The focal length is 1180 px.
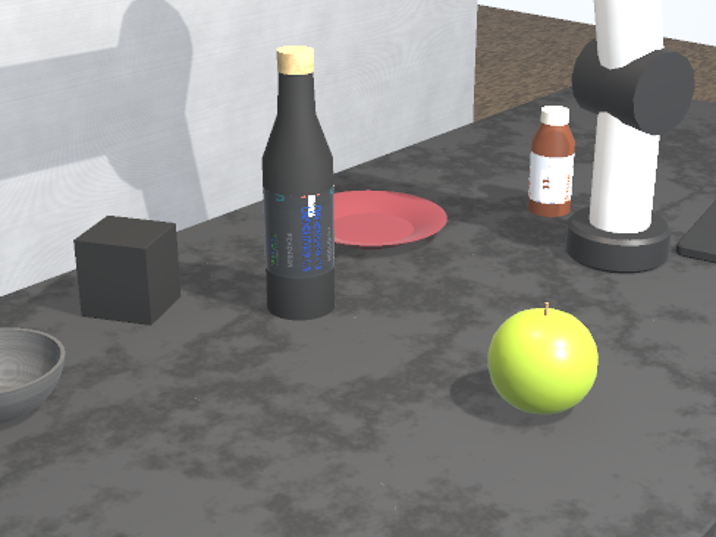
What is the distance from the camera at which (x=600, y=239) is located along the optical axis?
3.685 feet

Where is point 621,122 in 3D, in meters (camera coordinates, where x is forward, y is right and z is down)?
(1.092, 0.246, -0.137)

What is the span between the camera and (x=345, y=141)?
1763mm

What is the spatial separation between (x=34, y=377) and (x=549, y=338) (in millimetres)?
393

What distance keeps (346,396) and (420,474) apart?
12.0 centimetres

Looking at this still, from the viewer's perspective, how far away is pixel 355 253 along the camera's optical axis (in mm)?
1178

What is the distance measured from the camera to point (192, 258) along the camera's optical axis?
1.164 metres

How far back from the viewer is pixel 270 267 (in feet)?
3.389

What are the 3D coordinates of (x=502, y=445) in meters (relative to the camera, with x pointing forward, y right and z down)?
(0.851, 0.104, 0.128)

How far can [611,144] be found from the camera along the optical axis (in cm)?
110.6

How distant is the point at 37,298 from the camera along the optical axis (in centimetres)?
108.3

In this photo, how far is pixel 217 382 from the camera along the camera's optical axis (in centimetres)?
94.0

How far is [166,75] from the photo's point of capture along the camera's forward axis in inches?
57.85

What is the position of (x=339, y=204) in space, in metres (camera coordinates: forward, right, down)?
(1.270, -0.019, -0.068)
